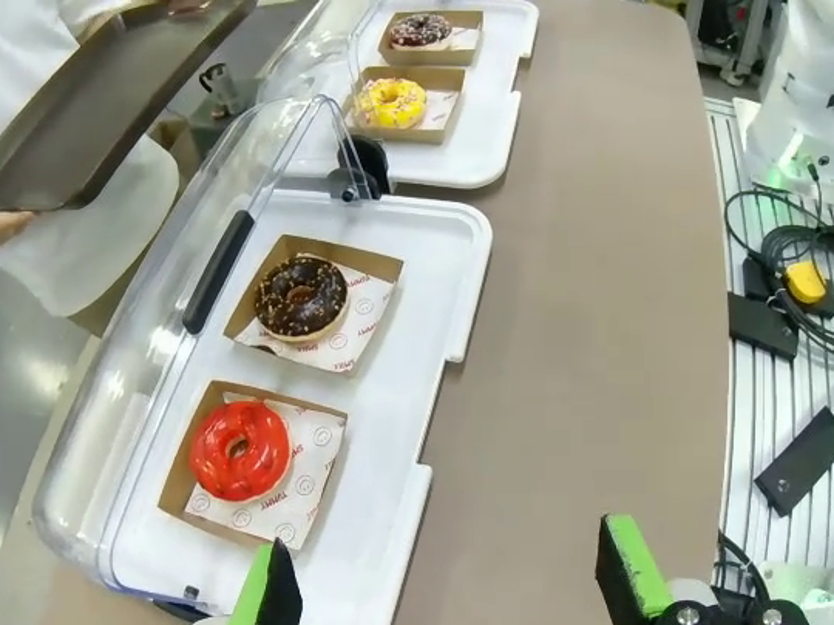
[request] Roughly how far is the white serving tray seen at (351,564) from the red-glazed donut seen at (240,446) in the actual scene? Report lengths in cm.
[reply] 14.0
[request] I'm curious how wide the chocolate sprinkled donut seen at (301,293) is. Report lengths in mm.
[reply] 91
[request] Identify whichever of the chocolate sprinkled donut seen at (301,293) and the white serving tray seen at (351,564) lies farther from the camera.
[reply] chocolate sprinkled donut
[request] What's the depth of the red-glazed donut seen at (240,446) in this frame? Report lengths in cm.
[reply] 47.4
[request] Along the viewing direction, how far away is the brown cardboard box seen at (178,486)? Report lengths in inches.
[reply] 18.7
